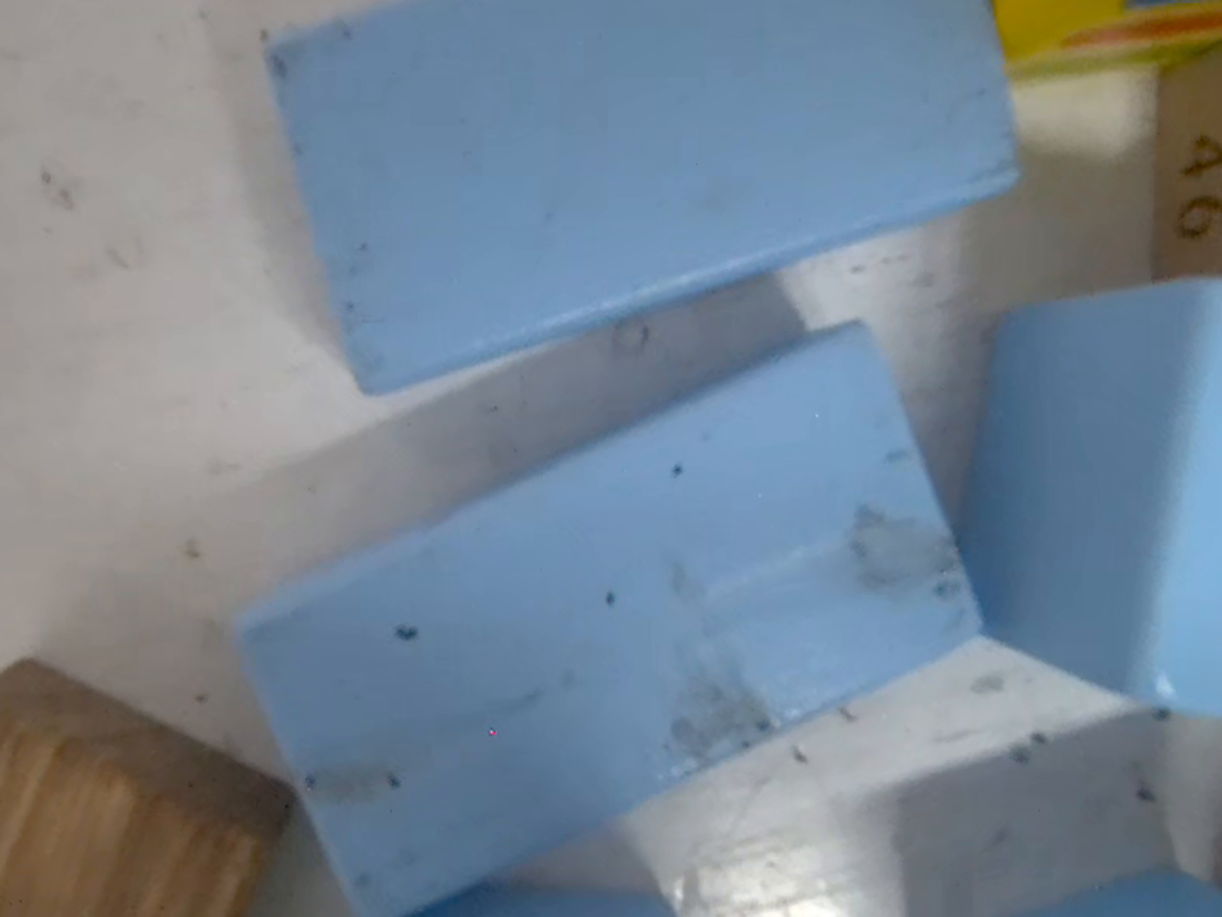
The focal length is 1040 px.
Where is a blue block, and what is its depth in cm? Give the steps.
Pixel: (585, 133)
Opposite edges: (312, 220), (989, 11)
Apparent span = sqrt((989 - 312)**2 + (220 - 11)**2) = 709 px
True span ~ 5.9 cm
Distance = focal length * true span / apparent span = 1040 * 5.9 / 709 = 8.7 cm
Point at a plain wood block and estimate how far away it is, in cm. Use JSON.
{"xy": [62, 891], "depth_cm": 8.9}
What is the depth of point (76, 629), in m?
0.102
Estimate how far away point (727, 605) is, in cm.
9.0
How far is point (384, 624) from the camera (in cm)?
8.8
